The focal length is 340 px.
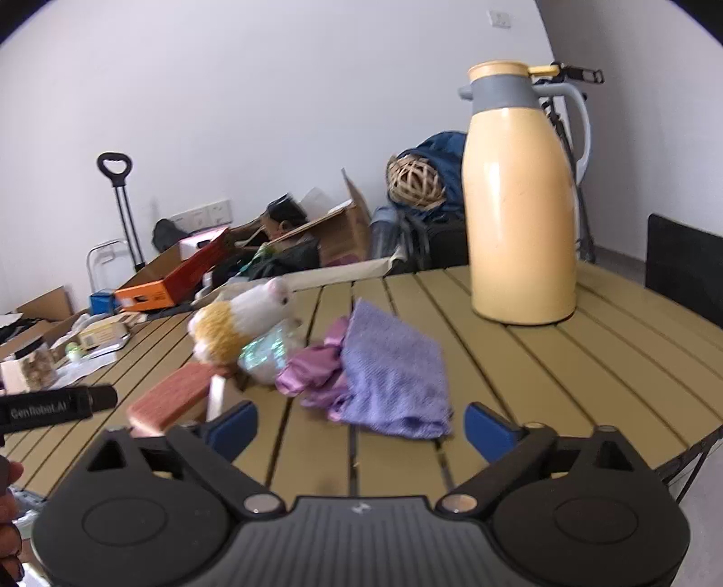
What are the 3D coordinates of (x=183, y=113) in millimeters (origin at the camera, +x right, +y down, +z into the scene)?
(-698, -824, 974)

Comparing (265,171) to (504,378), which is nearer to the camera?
(504,378)

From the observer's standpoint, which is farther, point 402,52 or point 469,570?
point 402,52

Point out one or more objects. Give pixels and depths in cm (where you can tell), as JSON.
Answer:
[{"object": "dark chair", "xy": [684, 267]}, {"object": "small white paper scrap", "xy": [217, 397], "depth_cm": 26.9}, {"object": "folded purple cloth", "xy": [393, 372], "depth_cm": 24.8}, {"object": "crumpled clear-green plastic wrapper", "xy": [266, 354]}, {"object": "red-and-cream sponge", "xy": [174, 398], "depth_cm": 26.9}, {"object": "tall yellow thermos", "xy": [520, 202], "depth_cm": 31.5}]

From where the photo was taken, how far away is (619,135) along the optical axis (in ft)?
4.800

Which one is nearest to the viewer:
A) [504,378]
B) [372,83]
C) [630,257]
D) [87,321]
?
[504,378]

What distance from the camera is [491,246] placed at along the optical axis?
0.357 meters

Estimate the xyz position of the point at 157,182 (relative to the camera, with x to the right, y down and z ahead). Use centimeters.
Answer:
(-81.6, -56.8, 106.5)

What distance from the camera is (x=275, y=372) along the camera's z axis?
30.7cm

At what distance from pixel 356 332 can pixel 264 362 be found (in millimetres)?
96

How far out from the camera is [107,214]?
3.547 ft

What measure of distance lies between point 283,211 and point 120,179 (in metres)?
0.607

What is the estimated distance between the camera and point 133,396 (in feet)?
1.161

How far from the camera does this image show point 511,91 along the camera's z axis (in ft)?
0.917

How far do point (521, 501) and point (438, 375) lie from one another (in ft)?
0.757

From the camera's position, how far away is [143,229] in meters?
1.120

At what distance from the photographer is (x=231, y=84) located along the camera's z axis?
3.121 ft

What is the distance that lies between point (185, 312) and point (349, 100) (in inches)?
35.88
